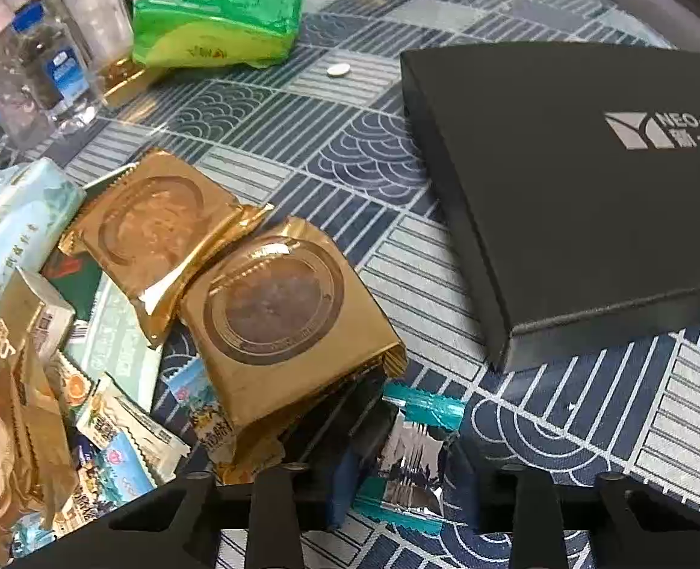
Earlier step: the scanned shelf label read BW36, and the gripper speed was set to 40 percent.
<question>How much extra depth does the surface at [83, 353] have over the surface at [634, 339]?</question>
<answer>approx. 38 mm</answer>
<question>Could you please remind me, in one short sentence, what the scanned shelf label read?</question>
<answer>The scanned shelf label read BW36.</answer>
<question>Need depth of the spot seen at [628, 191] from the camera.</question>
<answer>approx. 169 mm</answer>
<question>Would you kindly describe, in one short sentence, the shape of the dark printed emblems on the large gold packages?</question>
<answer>The dark printed emblems are round.</answer>
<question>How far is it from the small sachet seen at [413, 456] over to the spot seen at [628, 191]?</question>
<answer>approx. 146 mm</answer>
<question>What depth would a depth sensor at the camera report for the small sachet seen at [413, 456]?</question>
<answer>approx. 151 mm</answer>
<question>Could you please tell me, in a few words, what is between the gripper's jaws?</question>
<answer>A small teal and silver wrapped packet</answer>
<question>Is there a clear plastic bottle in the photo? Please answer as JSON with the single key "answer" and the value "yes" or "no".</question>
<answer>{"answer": "yes"}</answer>
